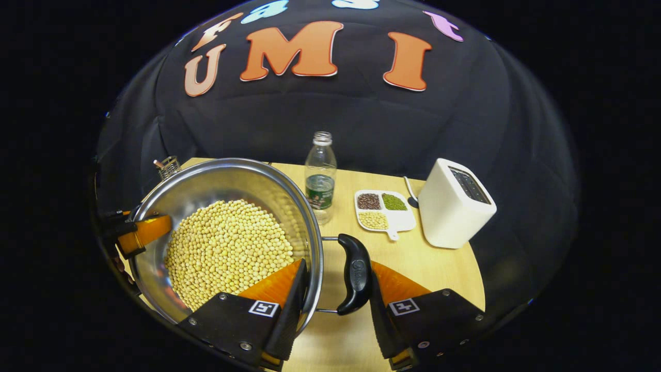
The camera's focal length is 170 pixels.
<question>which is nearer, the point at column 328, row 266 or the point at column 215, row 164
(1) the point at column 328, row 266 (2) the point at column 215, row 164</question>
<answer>(2) the point at column 215, row 164</answer>
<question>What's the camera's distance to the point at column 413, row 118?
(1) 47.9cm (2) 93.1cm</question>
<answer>(1) 47.9cm</answer>
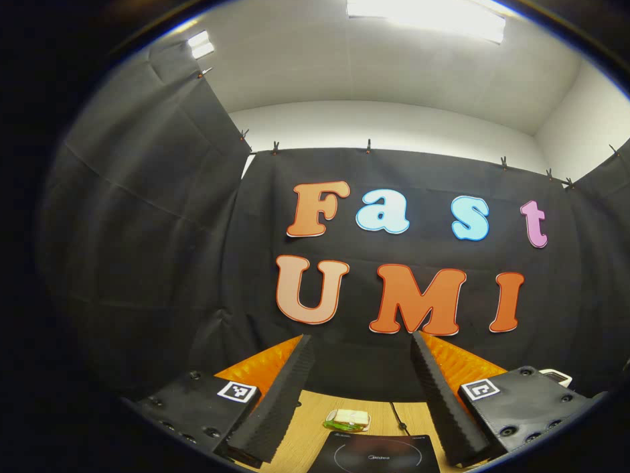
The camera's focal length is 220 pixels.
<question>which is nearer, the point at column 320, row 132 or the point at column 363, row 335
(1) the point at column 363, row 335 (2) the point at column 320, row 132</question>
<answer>(1) the point at column 363, row 335</answer>
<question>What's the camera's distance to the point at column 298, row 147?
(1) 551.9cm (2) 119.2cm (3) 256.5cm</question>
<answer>(2) 119.2cm</answer>
